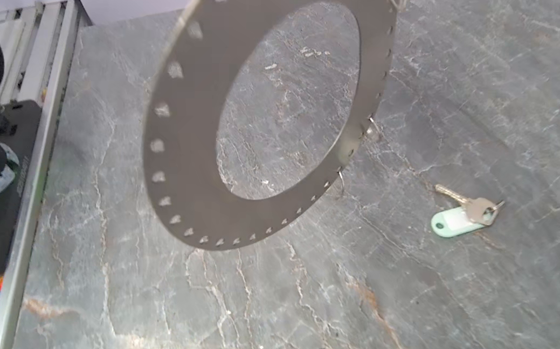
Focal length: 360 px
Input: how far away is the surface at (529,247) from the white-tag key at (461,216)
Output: 5cm
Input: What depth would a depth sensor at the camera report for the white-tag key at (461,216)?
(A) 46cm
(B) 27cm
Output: B
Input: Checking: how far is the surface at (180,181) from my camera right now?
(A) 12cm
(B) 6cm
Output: A
